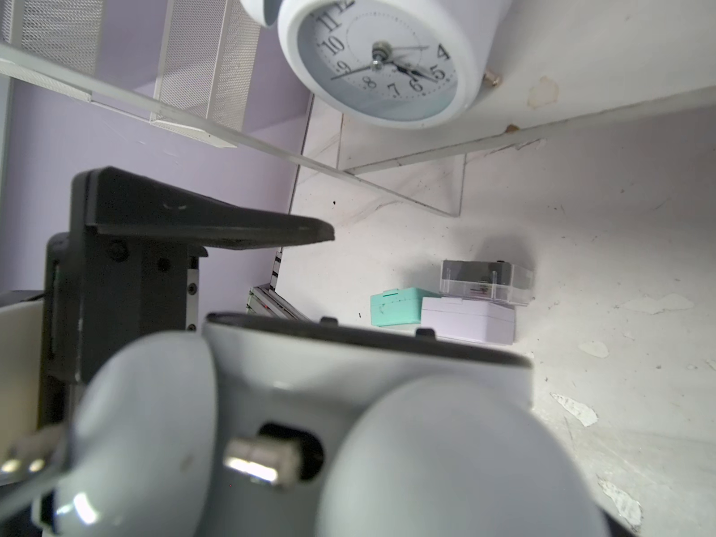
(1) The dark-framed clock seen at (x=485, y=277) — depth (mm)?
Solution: The depth is 242 millimetres.
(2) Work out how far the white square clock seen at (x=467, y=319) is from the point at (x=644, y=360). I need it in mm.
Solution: I get 116 millimetres.
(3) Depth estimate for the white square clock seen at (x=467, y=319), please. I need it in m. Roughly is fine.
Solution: 0.25 metres from the camera.
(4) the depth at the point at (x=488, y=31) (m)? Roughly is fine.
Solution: Approximately 0.10 metres.
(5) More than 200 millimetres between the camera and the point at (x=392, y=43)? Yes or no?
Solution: No.
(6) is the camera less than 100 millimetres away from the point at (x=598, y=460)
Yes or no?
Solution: No.
